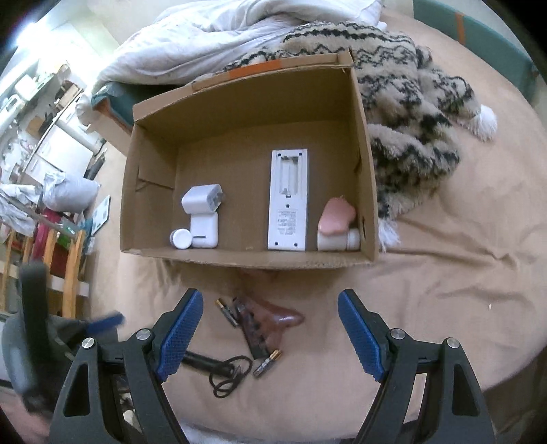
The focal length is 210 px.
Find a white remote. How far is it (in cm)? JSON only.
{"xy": [289, 202], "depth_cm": 24.0}
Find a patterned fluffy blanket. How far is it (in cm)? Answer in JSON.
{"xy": [410, 102], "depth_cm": 18.3}
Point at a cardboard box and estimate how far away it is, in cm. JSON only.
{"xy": [154, 164], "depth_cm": 26.6}
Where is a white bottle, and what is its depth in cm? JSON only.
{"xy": [333, 242], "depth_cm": 22.1}
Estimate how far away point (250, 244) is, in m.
0.270
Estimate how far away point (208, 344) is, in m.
0.238
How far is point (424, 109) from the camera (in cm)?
17.1
